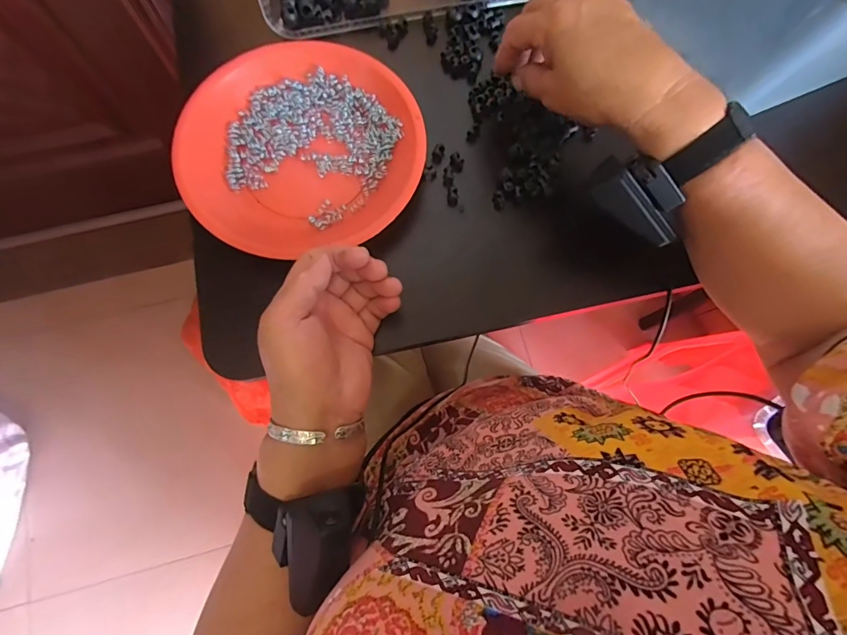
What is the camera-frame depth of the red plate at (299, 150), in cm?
35.9
